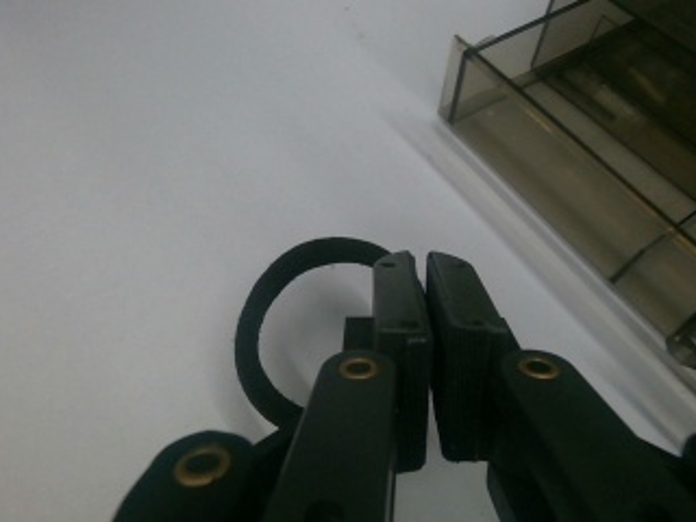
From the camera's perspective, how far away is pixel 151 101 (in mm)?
166

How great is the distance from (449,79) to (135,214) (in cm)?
11.2

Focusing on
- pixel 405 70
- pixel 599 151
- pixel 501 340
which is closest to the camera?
pixel 501 340

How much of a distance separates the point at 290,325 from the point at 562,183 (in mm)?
83

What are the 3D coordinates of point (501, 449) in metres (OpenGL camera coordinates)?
(0.021, -0.026, -0.064)

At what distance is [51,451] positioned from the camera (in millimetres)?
108

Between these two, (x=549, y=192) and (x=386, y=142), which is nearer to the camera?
(x=549, y=192)

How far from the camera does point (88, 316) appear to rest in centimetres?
12.5

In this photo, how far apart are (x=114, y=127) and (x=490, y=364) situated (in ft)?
0.484

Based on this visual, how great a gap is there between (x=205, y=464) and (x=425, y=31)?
188 millimetres

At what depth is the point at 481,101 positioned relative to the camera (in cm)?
13.9

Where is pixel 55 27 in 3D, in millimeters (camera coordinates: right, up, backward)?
(-113, 90, -186)

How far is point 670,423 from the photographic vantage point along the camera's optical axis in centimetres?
11.6

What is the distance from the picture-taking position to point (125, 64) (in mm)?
176

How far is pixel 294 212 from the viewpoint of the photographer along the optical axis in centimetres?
14.4

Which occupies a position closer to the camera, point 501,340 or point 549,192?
point 501,340

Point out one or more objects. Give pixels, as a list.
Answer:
- black ring (281, 316)

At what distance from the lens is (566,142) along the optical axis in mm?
118
